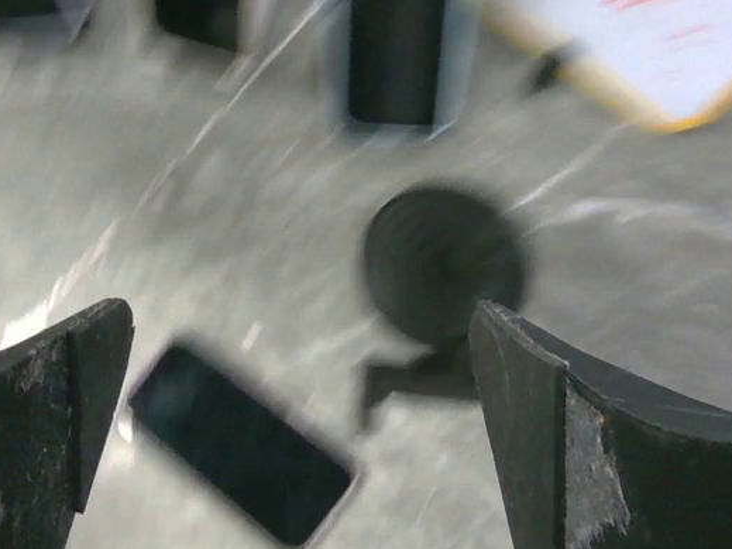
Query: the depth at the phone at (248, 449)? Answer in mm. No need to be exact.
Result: Roughly 387 mm.
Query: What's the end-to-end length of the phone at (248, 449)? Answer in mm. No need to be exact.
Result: Roughly 148 mm.
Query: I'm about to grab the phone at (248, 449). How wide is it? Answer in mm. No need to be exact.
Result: Roughly 63 mm.
